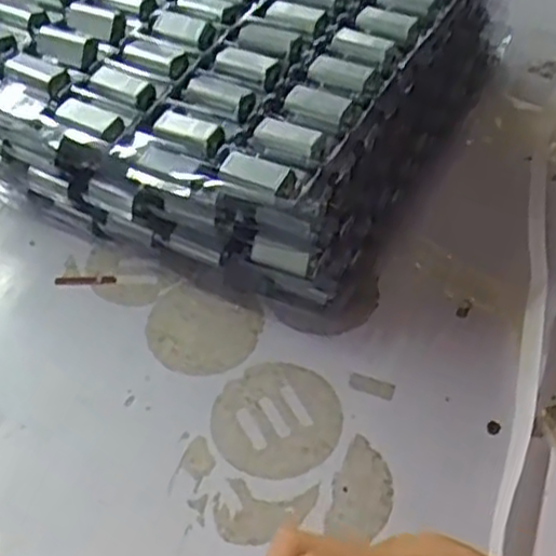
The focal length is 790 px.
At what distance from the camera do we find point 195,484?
1.054 ft

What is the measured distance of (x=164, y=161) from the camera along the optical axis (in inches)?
12.73

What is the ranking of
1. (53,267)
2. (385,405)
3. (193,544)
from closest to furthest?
1. (193,544)
2. (385,405)
3. (53,267)

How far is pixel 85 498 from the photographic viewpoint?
318mm

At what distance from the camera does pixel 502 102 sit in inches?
17.38

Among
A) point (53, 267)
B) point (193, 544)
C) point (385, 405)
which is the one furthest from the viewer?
point (53, 267)

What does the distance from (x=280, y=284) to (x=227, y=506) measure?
0.106 metres

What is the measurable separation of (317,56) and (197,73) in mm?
55

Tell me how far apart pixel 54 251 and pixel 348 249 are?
152 millimetres

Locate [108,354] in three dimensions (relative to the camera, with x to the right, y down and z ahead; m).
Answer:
(-0.078, 0.035, 0.363)

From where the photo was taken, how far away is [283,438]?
1.093 feet

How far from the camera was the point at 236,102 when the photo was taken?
338mm

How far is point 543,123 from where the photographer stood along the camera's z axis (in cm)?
43.2

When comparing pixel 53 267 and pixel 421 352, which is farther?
pixel 53 267

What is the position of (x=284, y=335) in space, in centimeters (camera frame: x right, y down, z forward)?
(0.3, 2.6, 36.5)

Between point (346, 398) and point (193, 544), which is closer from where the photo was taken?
point (193, 544)

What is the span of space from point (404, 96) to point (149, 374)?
176 millimetres

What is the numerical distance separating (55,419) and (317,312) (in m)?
0.126

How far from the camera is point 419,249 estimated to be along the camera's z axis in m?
0.389

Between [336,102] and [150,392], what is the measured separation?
0.149 metres

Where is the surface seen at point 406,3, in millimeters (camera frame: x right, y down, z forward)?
(62, -131, 378)

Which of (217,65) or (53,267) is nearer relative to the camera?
(217,65)

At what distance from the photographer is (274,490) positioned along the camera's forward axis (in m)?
0.318
